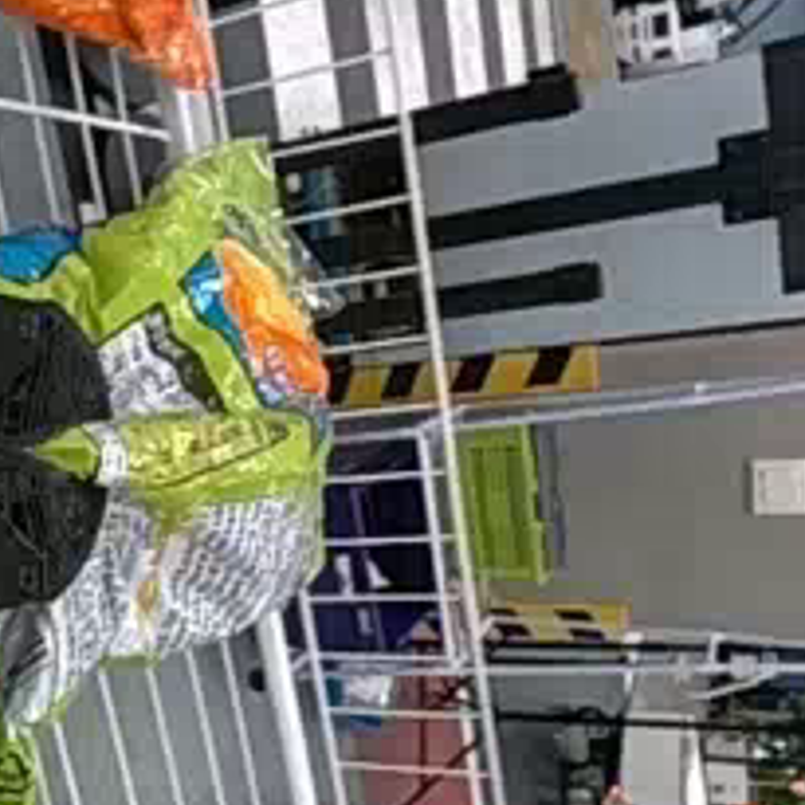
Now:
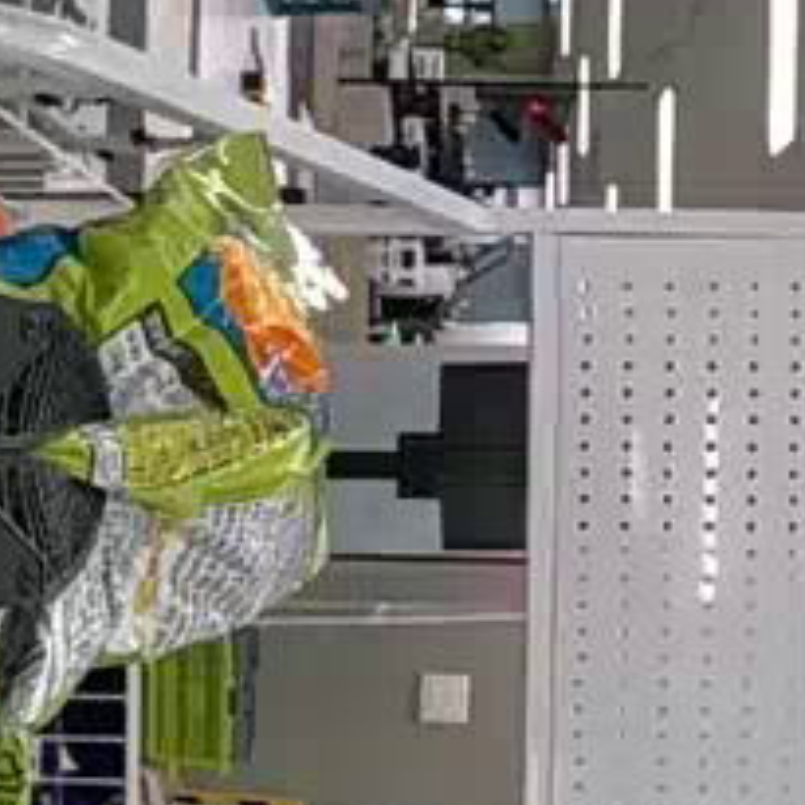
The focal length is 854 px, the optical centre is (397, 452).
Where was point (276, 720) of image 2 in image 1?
[588, 525]
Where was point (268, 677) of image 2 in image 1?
[575, 479]
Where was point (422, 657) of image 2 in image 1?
[753, 442]
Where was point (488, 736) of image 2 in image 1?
out of view
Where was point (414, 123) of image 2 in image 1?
out of view
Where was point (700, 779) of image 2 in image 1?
out of view
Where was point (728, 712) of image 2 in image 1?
out of view
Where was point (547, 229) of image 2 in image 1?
out of view
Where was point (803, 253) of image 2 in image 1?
out of view
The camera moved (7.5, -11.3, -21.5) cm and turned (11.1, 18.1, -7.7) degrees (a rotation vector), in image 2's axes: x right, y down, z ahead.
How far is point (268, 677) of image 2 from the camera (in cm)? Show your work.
In image 1: (575, 479)
Lens distortion: small
Corrected for the turn = (575, 479) rotated by (-11.1, -18.1, 7.7) degrees = (287, 653)
Parallax in y = 653 − 677 = -24 px
Pixels from centre = 653 − 452 = 201 px
Depth = (focal length × move down − pixels from centre × move ahead) ÷ parallax = (854 × (-11.3) − 201 × (-21.5)) ÷ (-24) = (-9650.2 − (-4321.5)) ÷ (-24) = -5328.7 ÷ (-24) = 222.0 cm
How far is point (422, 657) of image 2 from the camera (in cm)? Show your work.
In image 1: (753, 442)
Lens distortion: small
Corrected for the turn = (753, 442) rotated by (-11.1, -18.1, 7.7) degrees = (456, 633)
Parallax in x = 456 − 422 = 34 px
Pixels from centre = 456 − 397 = 59 px
Depth = (focal length × move right − pixels from centre × move ahead) ÷ parallax = (854 × 7.5 − 59 × (-21.5)) ÷ 34 = (6405 − (-1268.5)) ÷ 34 = 7673.5 ÷ 34 = 225.7 cm
